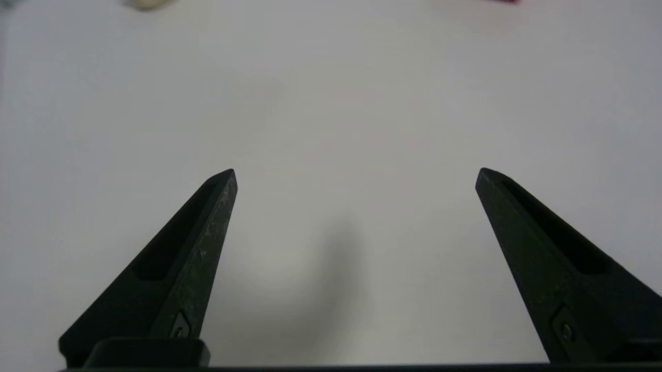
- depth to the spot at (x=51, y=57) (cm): 37.8
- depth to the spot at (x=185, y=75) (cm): 33.5
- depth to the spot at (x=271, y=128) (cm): 29.6
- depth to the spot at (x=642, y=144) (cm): 24.4
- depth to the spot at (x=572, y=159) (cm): 24.6
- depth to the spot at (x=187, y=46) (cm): 35.0
